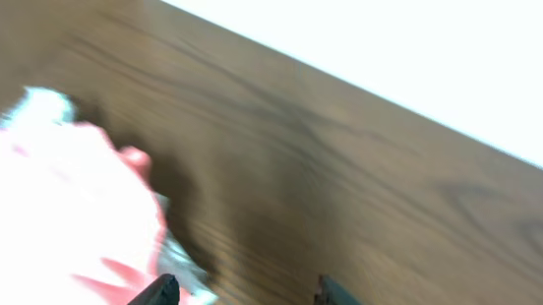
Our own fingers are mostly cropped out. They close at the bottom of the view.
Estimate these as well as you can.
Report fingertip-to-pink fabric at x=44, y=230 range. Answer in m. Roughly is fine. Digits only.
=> 0.16
